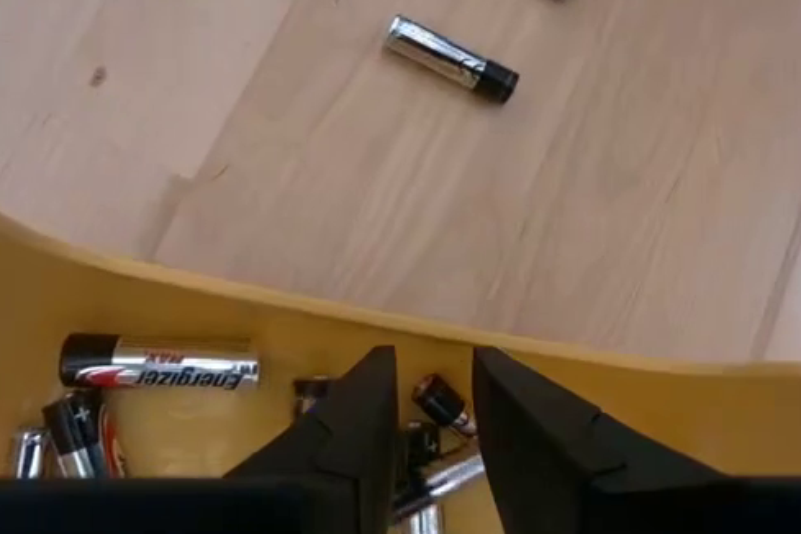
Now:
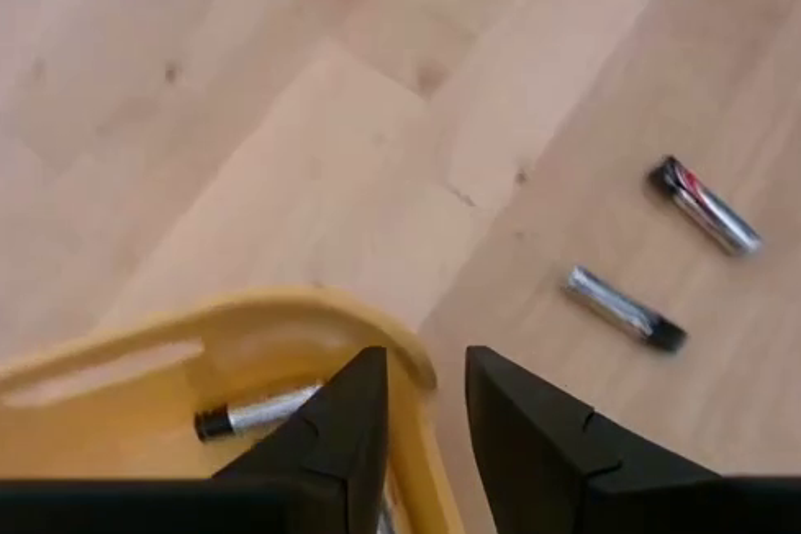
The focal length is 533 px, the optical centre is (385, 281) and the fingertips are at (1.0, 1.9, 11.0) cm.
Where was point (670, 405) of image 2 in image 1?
[510, 163]
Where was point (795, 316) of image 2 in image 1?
[620, 55]
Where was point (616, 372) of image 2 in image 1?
[453, 130]
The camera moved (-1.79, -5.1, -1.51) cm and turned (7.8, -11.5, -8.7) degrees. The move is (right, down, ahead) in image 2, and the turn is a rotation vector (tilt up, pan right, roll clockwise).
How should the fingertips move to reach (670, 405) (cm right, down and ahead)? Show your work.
In image 1: (510, 163)
Lens distortion: small
Corrected for the turn = (510, 163) rotated by (-7.8, 11.5, 8.7) degrees = (638, 261)
Disparity in y = 261 - 405 = -144 px
Pixels from centre = 261 - 281 = -20 px
Depth = (focal length * move down - pixels from centre * move ahead) / disparity = (533 * (-5.1) - (-20) * (-1.51)) / (-144) = (-2718.3 - 30.2) / (-144) = -2748.5 / (-144) = 19.1 cm
Right of the camera = (x - centre x) * depth / focal length = (670 - 385) * 19.1 / 533 = 10.2 cm
Down from the camera = (y - centre y) * depth / focal length = (405 - 281) * 19.1 / 533 = 4.4 cm
Offset = (right, down, depth) - fingertips = (10.2, 4.4, 19.1) - (1.0, 1.9, 11.0) = (9.2, 2.5, 8.1) cm
Would closing now pinch that exact spot? no
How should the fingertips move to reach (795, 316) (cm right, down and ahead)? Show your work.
In image 1: (620, 55)
Lens distortion: small
Corrected for the turn = (620, 55) rotated by (-7.8, 11.5, 8.7) degrees = (777, 163)
Disparity in y = 163 - 316 = -153 px
Pixels from centre = 163 - 281 = -118 px
Depth = (focal length * move down - pixels from centre * move ahead) / disparity = (533 * (-5.1) - (-118) * (-1.51)) / (-153) = (-2718.3 - 178.18) / (-153) = -2896.48 / (-153) = 18.9 cm
Right of the camera ~ 14.7 cm
Down from the camera ~ 1.3 cm
Offset = (right, down, depth) - fingertips = (14.7, 1.3, 18.9) - (1.0, 1.9, 11.0) = (13.7, -0.6, 7.9) cm
Would closing now pinch that exact spot? no
